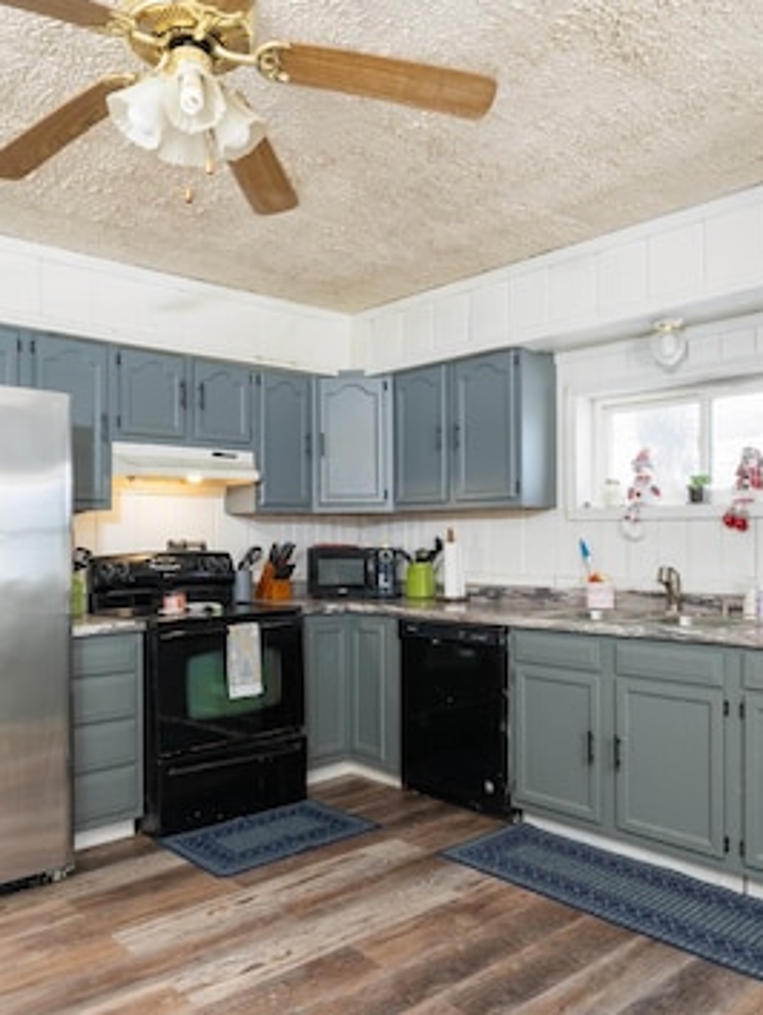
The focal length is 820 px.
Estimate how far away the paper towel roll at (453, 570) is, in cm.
434.0
